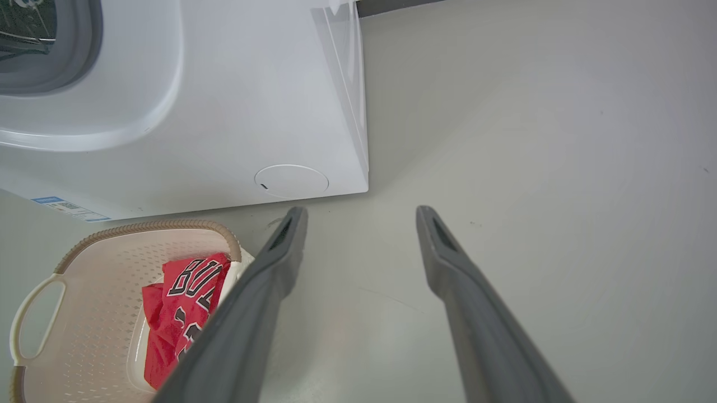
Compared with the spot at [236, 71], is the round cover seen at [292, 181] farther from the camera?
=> Yes
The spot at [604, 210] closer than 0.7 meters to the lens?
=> Yes
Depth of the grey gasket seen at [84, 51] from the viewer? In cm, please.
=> 24.4 centimeters
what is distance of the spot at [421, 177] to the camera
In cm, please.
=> 49.7 centimeters
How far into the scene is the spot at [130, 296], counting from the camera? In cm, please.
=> 45.6 centimeters
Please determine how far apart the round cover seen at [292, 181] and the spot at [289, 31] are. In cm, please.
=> 24.2 centimeters
